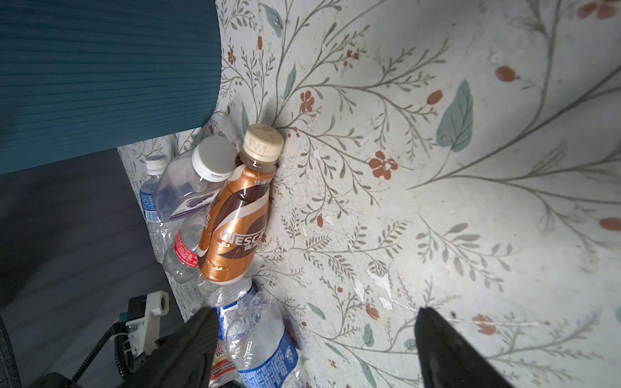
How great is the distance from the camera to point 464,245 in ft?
0.468

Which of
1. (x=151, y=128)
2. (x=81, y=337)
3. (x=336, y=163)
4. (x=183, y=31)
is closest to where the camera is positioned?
(x=336, y=163)

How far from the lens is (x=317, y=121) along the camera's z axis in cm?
19.1

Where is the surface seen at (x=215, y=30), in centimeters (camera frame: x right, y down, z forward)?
(-9.2, -14.9, 24.0)

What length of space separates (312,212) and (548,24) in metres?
0.179

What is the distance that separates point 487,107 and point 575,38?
3.5 centimetres

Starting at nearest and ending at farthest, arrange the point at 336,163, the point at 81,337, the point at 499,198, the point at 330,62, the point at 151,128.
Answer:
the point at 499,198 < the point at 330,62 < the point at 336,163 < the point at 151,128 < the point at 81,337

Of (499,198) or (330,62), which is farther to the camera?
(330,62)

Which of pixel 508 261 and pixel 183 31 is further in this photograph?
pixel 183 31

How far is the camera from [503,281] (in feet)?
0.440

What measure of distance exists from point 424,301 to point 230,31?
26.6cm

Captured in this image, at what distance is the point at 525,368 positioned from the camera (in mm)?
140

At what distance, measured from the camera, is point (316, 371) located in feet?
0.988

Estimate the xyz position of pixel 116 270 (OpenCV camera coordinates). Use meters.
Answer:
(-0.516, 0.190, 0.705)

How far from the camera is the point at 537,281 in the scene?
0.404ft

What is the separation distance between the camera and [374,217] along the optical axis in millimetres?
181

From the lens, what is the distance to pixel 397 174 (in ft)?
0.518

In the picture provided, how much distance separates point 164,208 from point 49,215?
58.9cm

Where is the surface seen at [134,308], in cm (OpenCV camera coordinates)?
(-25.8, 15.6, 39.1)

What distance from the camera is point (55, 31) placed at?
0.535 ft

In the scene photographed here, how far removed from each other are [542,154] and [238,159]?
0.658 feet

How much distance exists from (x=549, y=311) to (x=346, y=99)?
6.03 inches
